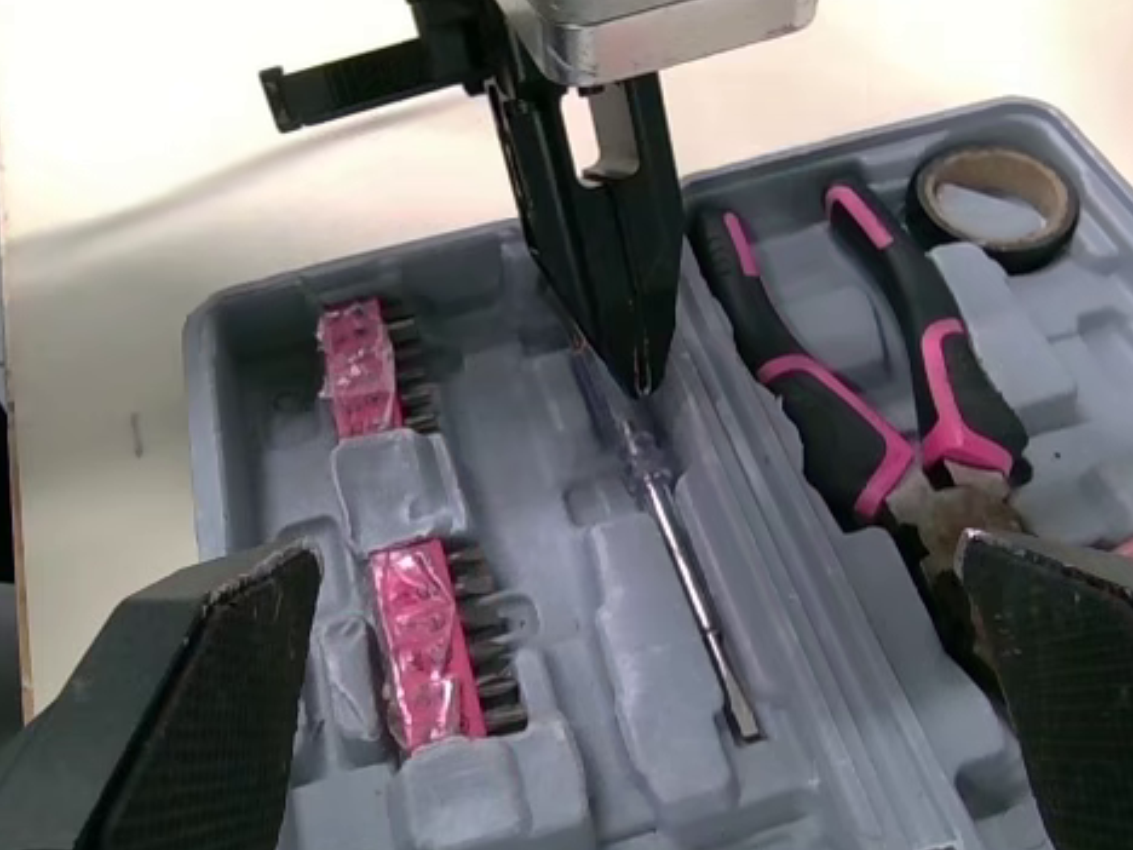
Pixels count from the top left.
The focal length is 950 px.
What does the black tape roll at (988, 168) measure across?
around 1.7 in

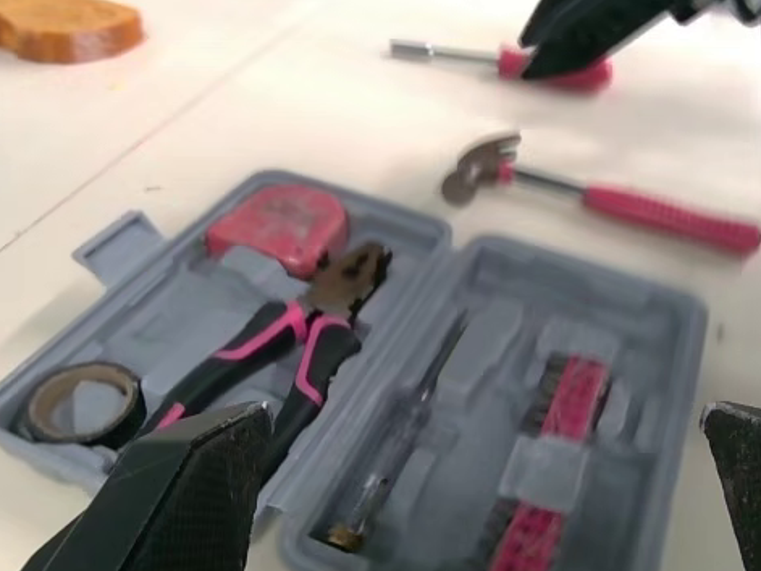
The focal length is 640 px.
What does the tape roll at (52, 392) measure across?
around 1.8 in

